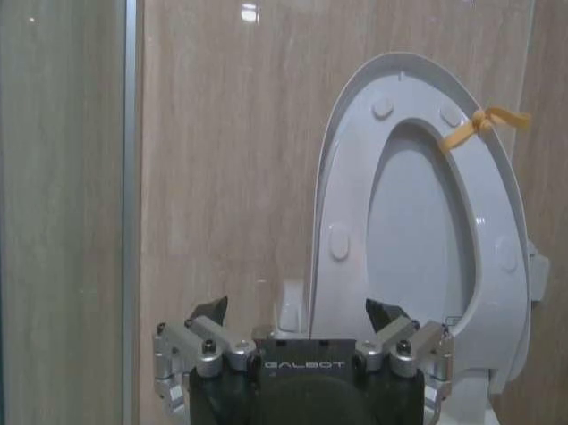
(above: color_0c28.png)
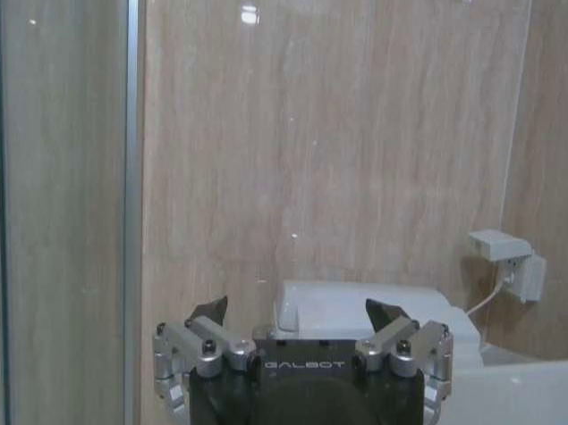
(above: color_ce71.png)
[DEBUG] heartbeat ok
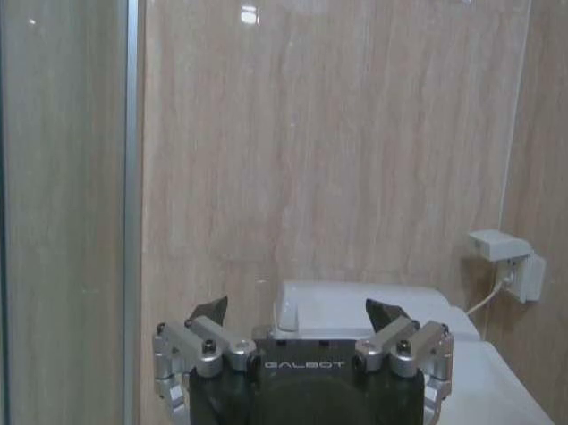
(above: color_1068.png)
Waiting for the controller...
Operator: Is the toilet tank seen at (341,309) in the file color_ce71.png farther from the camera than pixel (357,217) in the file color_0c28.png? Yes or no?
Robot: Yes.
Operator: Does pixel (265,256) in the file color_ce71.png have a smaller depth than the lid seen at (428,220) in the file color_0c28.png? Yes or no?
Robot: No.
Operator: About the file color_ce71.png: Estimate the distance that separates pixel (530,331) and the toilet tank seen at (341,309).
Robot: 576 millimeters.
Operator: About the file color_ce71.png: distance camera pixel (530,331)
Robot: 762 millimeters.
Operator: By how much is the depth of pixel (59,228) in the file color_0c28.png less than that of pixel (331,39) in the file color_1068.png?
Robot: 117 millimeters.
